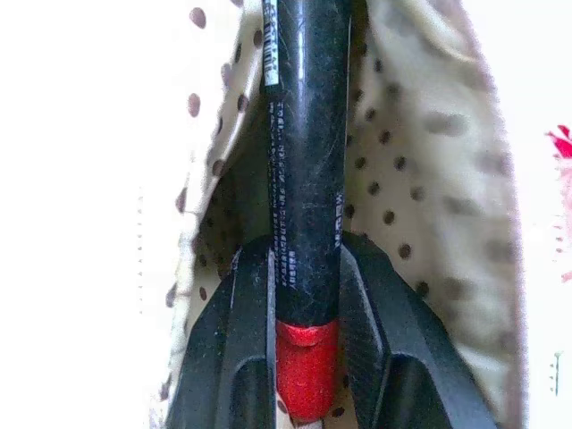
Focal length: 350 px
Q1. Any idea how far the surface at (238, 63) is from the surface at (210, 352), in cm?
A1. 6 centimetres

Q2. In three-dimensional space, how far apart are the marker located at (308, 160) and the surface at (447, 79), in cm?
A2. 3 centimetres

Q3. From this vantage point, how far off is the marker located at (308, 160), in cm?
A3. 8 centimetres

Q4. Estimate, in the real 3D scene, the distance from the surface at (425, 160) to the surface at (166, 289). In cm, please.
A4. 6 centimetres

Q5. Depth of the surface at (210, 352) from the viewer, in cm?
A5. 6 centimetres

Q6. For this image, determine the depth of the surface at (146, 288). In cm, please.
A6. 7 centimetres

